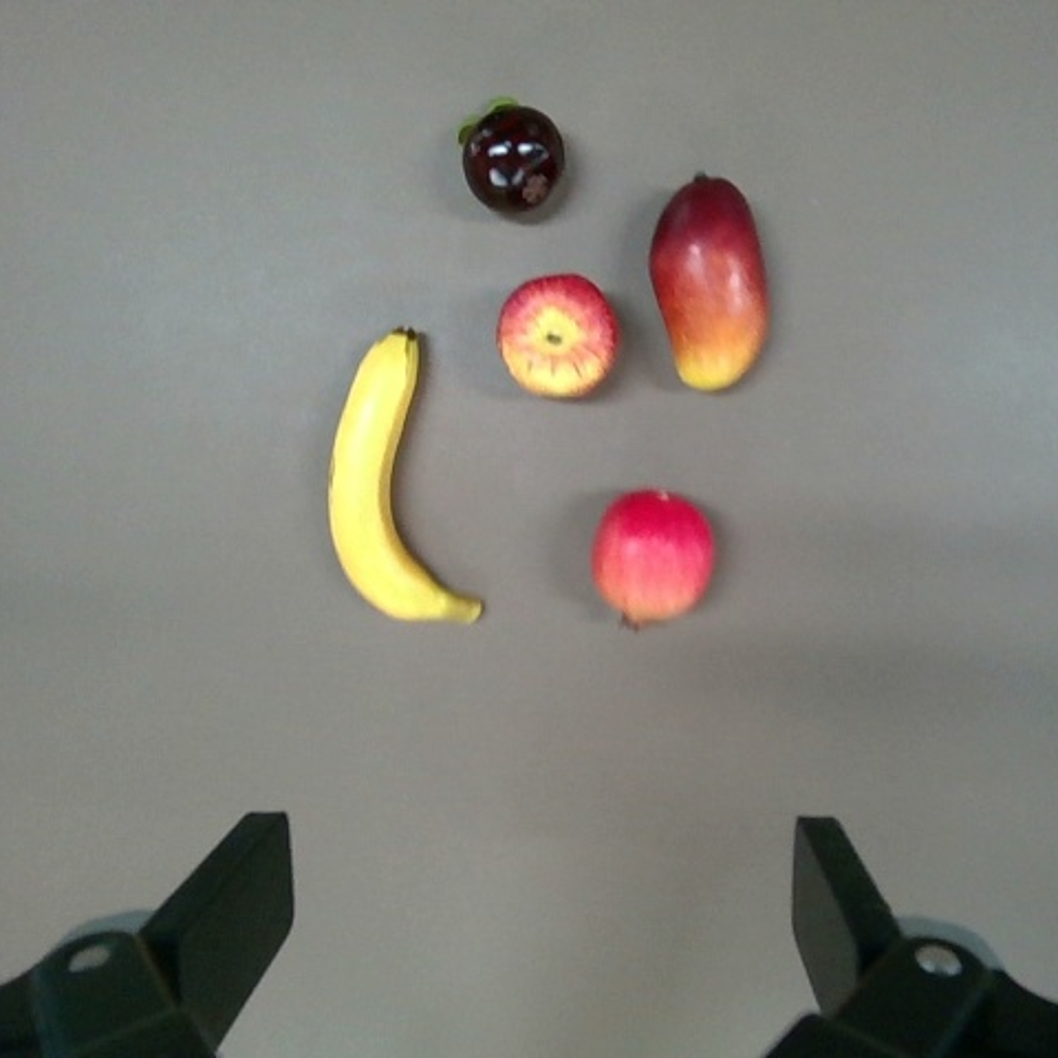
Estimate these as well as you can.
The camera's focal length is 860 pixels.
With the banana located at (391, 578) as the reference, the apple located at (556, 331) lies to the right in the picture.
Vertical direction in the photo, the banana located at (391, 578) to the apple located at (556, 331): up.
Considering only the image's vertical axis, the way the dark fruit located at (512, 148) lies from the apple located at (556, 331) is up.
